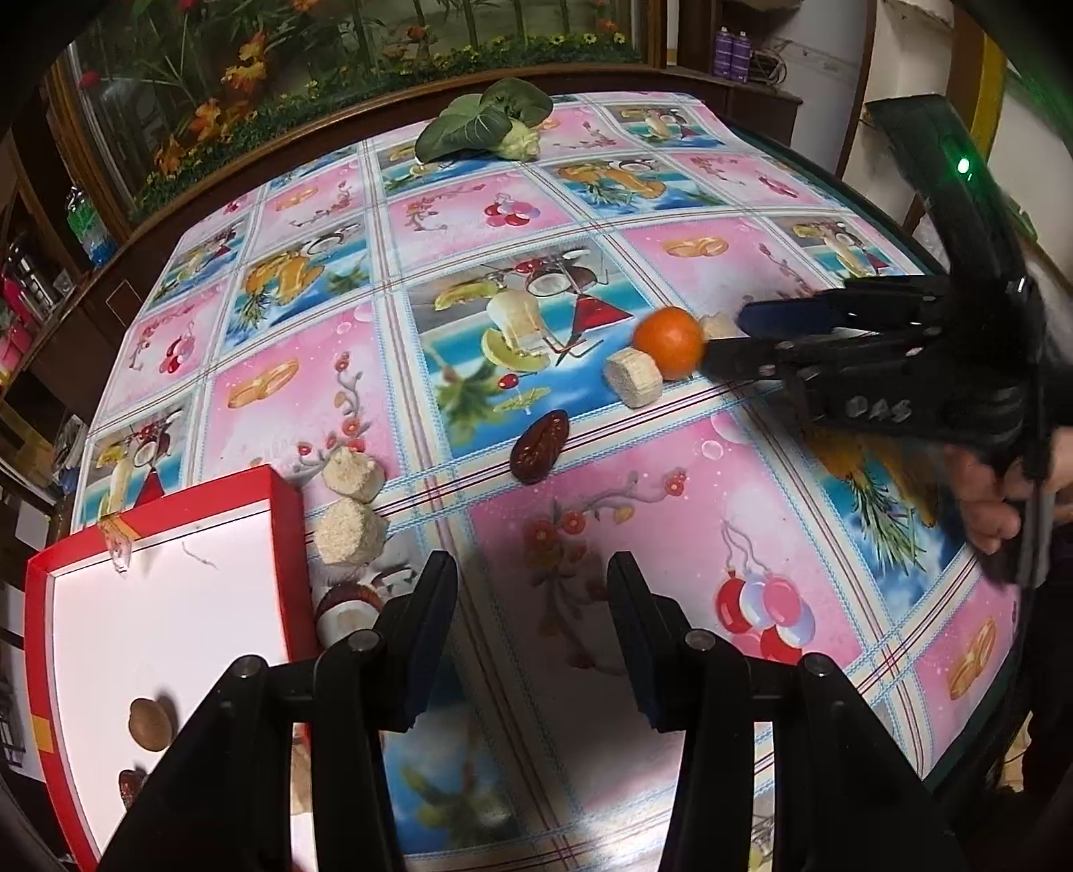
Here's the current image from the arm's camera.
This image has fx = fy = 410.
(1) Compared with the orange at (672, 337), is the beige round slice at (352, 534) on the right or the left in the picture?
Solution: left
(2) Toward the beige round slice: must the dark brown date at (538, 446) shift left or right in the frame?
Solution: left
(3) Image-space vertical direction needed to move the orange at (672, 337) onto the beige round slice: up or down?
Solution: down
